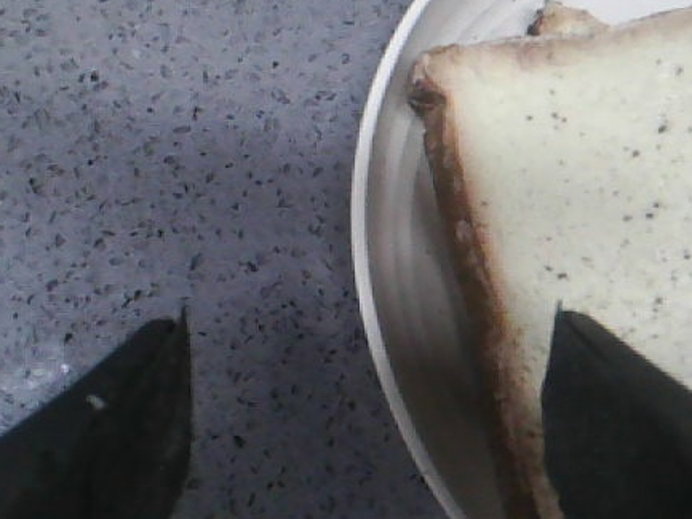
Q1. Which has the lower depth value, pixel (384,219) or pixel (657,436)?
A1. pixel (657,436)

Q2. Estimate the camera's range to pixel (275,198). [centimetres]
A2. about 19 centimetres

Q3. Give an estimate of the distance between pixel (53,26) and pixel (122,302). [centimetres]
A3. about 7 centimetres

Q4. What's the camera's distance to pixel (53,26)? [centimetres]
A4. about 19 centimetres

